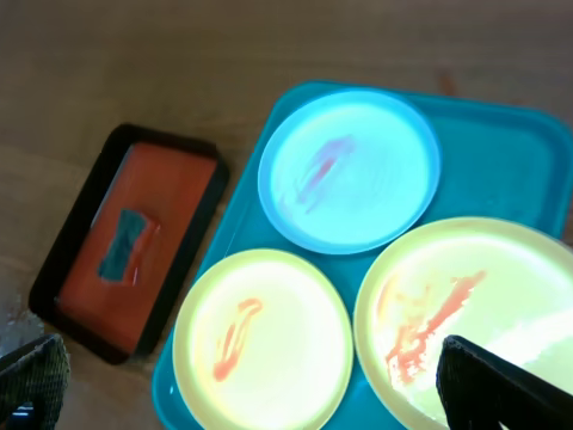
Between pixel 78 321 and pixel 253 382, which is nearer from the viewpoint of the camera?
pixel 253 382

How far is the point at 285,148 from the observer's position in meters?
0.450

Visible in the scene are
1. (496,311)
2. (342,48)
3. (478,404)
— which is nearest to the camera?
(478,404)

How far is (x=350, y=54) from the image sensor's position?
1.564 ft

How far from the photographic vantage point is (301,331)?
382 mm

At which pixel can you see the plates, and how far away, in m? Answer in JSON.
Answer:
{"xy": [481, 317], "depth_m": 0.338}

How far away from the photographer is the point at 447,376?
0.095m

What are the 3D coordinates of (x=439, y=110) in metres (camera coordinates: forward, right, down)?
(0.412, 0.156, -0.107)

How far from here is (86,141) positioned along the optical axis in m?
0.574

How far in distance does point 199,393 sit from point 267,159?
0.854 feet

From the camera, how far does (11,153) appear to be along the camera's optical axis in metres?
0.625

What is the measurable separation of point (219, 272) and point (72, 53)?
53.6 cm

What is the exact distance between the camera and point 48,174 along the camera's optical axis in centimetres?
57.5

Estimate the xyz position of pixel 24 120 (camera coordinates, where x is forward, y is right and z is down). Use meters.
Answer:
(0.644, -0.466, -0.169)

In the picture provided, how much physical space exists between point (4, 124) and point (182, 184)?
0.442m

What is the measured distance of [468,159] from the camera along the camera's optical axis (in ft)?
1.276

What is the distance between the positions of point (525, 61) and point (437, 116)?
0.328 ft

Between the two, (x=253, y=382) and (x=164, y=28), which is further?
(x=164, y=28)
